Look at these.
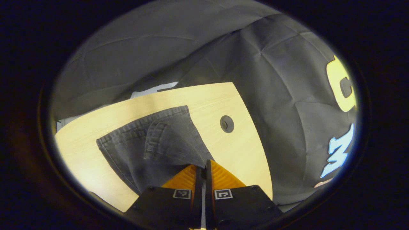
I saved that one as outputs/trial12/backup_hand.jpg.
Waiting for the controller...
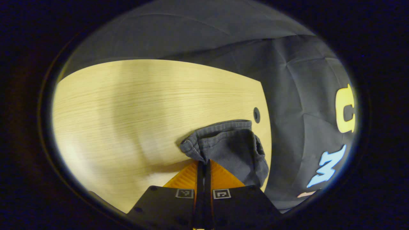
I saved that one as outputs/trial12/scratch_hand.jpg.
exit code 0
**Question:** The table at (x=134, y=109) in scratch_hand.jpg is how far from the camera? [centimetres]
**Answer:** 13 cm

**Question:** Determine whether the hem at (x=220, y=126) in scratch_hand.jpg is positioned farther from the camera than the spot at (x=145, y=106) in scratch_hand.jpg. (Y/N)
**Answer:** Y

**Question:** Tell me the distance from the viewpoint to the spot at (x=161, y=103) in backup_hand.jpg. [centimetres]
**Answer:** 24 cm

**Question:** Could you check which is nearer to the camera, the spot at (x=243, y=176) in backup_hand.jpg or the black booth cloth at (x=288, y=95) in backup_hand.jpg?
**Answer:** the spot at (x=243, y=176) in backup_hand.jpg

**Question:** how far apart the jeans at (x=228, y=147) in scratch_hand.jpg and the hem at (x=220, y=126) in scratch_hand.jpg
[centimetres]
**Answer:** 5 cm

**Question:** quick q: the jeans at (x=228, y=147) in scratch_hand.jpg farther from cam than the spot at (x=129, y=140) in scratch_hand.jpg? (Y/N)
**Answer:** Y

